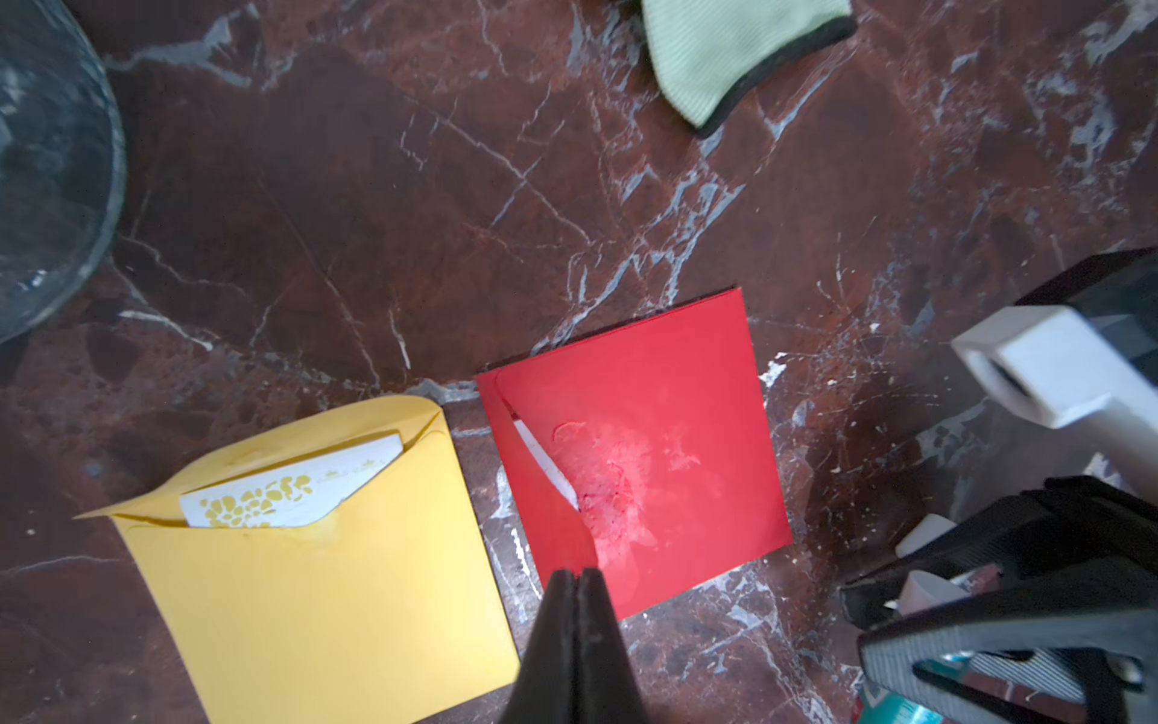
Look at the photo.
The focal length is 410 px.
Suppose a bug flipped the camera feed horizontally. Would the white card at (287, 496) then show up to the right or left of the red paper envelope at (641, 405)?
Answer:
right
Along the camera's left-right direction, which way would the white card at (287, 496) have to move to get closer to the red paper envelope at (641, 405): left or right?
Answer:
right
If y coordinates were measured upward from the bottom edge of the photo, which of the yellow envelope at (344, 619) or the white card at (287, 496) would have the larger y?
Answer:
the white card
